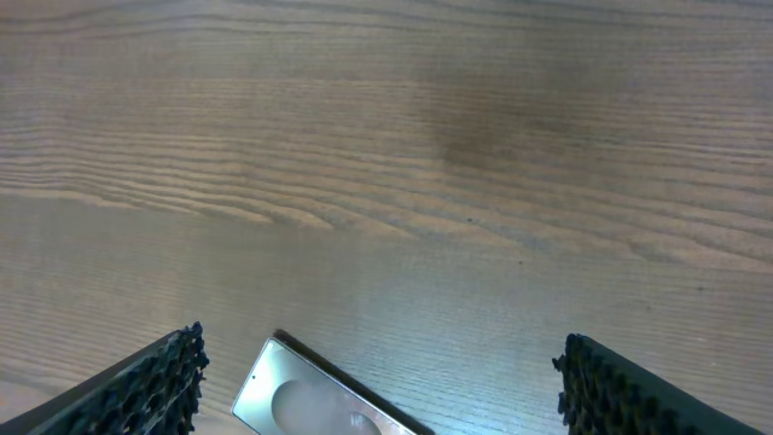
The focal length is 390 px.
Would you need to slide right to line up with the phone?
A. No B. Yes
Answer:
A
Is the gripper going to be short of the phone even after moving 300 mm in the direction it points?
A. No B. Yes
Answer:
A
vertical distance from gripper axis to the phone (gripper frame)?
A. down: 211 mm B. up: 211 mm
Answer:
A
